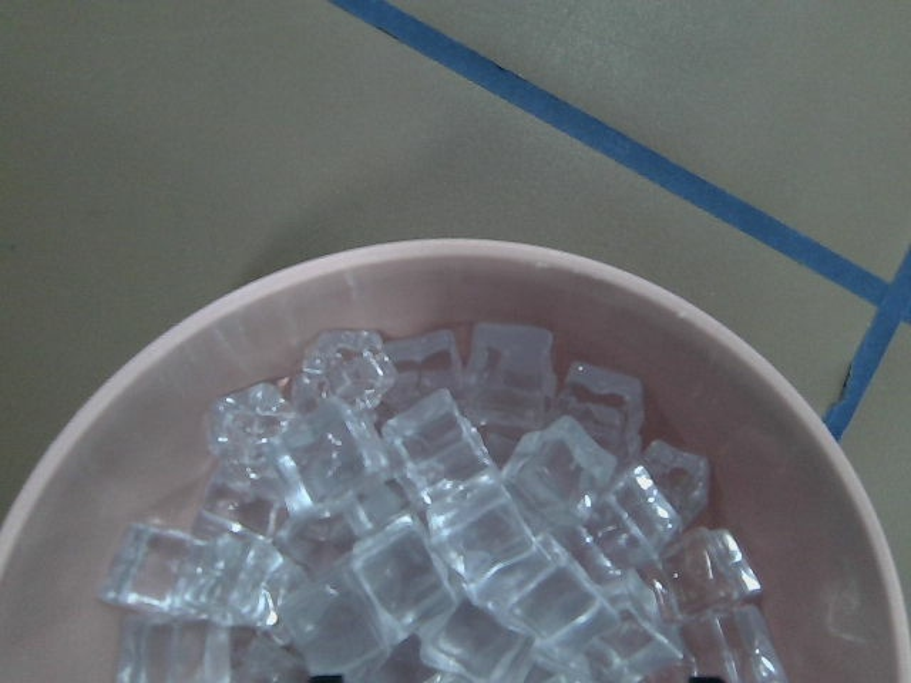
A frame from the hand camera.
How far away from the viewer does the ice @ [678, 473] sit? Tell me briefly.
The z-distance from the camera to the ice @ [678, 473] is 19 cm.
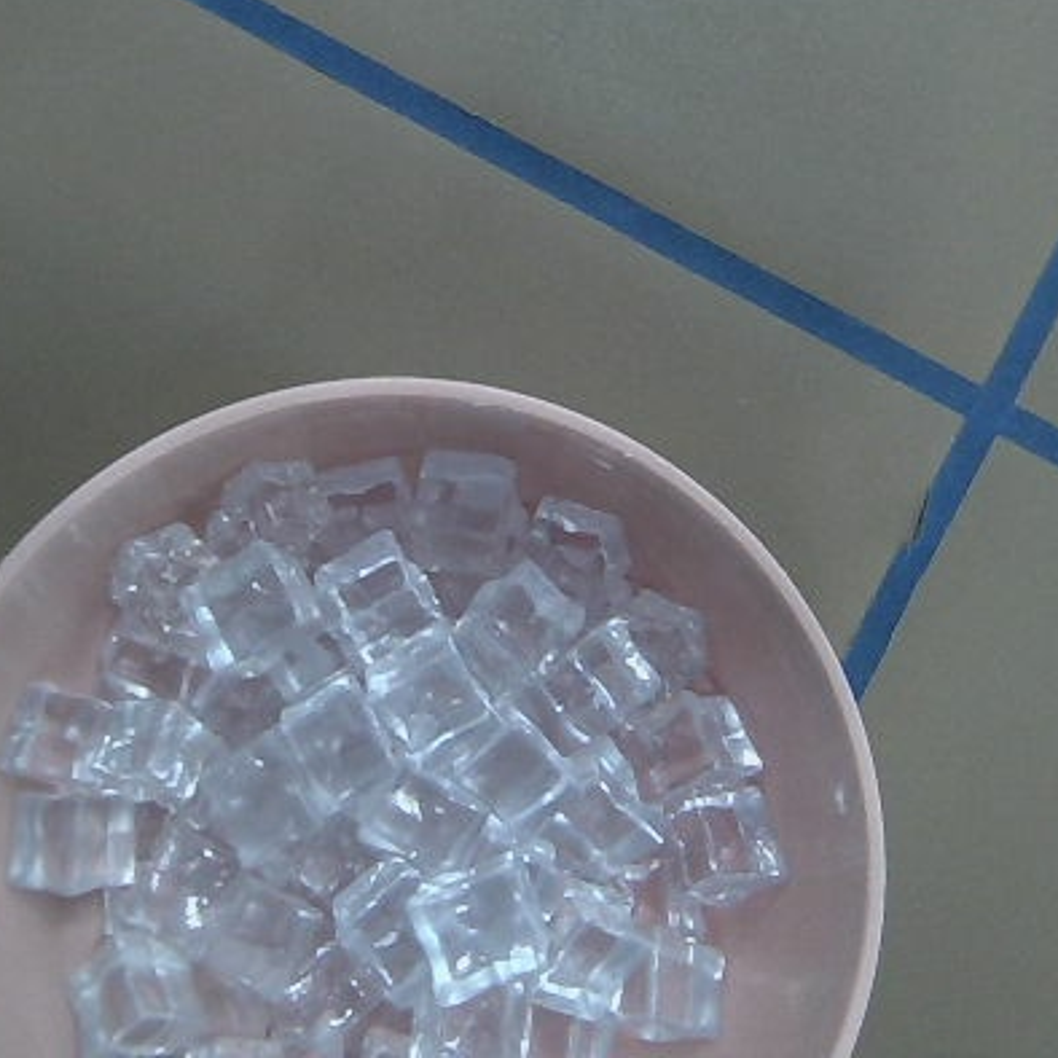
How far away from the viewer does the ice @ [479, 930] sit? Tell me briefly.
The z-distance from the camera to the ice @ [479, 930] is 29 cm.
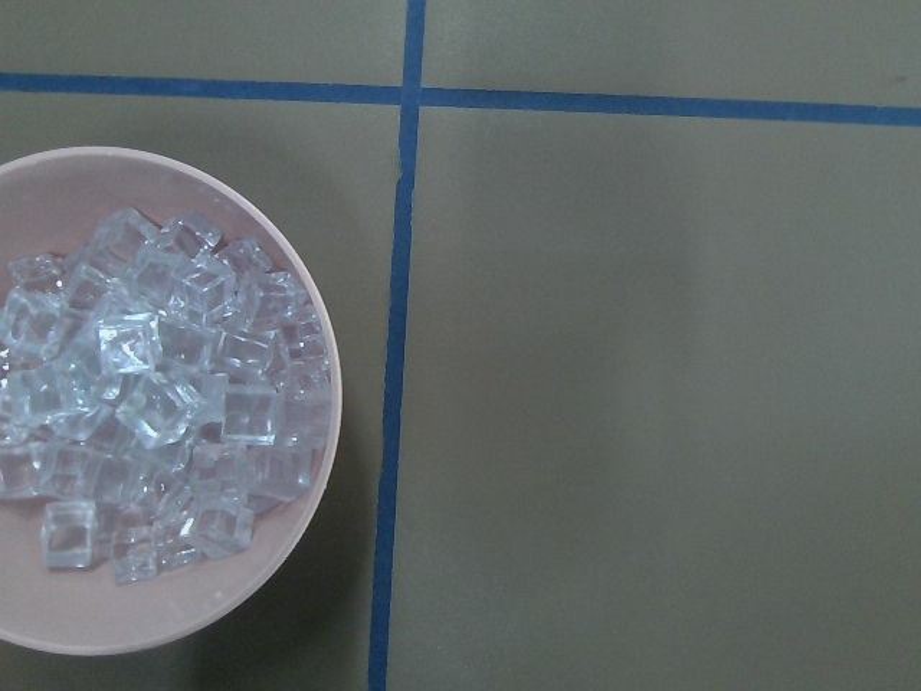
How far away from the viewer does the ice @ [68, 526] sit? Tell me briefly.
The z-distance from the camera to the ice @ [68, 526] is 31 cm.
